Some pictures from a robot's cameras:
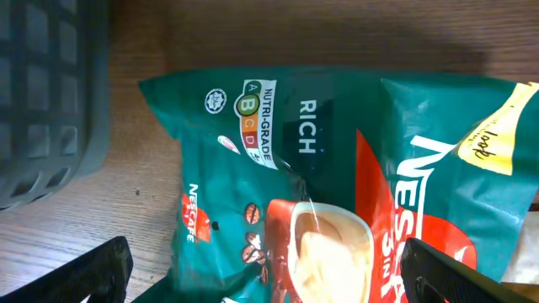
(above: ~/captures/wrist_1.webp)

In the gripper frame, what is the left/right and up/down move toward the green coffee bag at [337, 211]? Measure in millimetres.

29 mm right / 1 mm up

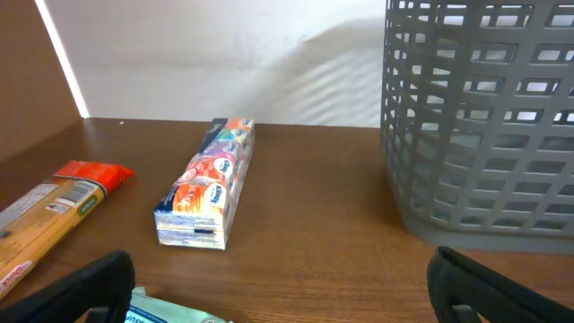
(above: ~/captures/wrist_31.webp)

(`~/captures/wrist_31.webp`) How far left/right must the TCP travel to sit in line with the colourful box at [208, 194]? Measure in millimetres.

87 mm left

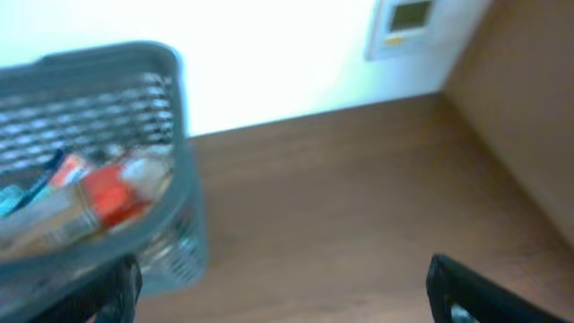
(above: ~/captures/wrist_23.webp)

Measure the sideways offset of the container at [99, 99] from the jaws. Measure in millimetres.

276 mm left

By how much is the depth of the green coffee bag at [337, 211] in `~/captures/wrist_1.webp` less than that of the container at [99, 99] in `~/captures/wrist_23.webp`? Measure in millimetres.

312 mm

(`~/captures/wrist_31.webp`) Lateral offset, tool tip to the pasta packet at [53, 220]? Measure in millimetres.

267 mm left

